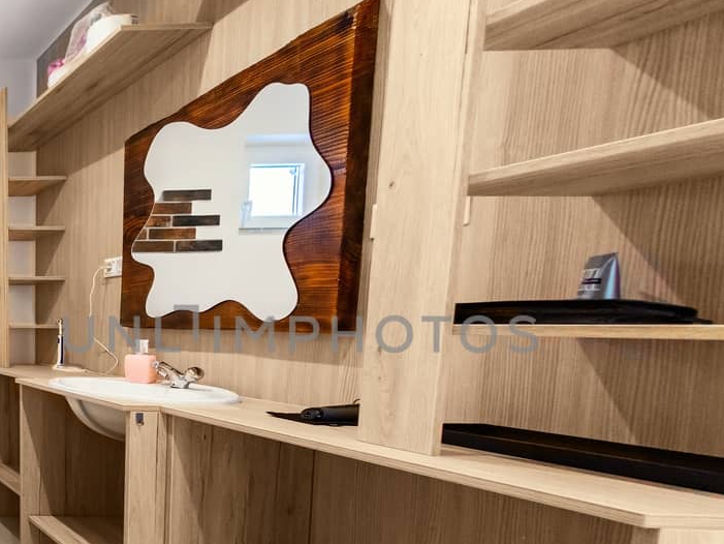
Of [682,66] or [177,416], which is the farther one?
[177,416]

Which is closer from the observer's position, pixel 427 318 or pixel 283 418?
pixel 427 318

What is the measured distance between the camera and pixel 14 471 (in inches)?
112

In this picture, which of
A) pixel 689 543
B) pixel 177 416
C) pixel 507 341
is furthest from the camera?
pixel 177 416

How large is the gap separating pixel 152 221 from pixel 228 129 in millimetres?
550

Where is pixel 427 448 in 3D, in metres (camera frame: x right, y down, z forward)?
(0.10, 0.30, 0.95)

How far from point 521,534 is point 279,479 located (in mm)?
682

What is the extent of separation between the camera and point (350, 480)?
1.46 meters

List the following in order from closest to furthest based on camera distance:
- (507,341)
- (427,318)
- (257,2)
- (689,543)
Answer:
(689,543)
(427,318)
(507,341)
(257,2)

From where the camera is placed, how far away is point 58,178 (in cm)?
282

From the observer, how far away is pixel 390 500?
1.37 m

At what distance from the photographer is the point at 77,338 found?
266 centimetres

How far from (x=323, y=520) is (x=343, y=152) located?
0.98 m

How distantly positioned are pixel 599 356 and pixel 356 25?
95 cm

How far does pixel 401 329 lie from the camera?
1039 millimetres

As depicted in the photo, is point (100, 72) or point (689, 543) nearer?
point (689, 543)

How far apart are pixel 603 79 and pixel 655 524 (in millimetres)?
777

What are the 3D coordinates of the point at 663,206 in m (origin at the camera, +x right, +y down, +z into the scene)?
(0.49, -0.10, 1.04)

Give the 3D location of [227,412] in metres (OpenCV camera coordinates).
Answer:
(-0.35, 0.36, 1.39)

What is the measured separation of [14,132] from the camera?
9.42ft

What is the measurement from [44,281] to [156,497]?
203cm

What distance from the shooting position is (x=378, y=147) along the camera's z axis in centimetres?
148

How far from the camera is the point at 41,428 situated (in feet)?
6.97
